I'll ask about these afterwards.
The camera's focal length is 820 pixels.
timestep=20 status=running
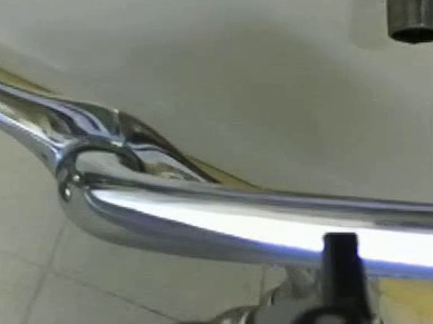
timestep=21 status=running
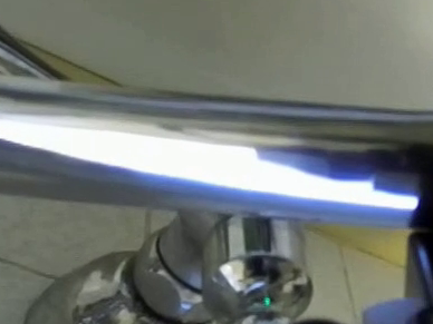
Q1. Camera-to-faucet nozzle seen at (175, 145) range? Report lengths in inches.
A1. Approx. 6.1 inches.

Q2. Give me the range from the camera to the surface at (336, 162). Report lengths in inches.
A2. Approx. 5.8 inches.

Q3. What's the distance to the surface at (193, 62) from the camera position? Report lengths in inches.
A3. Approx. 21.7 inches.

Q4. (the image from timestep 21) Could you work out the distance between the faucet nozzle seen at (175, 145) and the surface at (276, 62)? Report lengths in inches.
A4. Approx. 15.9 inches.

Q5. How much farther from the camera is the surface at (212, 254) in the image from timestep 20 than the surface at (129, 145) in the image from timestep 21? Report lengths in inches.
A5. 4.5 inches.

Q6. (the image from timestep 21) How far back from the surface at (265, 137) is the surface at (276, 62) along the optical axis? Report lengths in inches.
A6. Approx. 15.8 inches.

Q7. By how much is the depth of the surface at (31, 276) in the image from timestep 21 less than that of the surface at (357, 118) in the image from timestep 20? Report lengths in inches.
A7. 12.8 inches.

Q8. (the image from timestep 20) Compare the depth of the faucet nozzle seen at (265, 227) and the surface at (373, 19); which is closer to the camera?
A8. The faucet nozzle seen at (265, 227).

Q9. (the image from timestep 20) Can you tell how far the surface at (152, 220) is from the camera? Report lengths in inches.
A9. Approx. 10.5 inches.

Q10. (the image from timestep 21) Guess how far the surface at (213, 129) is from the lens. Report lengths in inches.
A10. Approx. 6.1 inches.

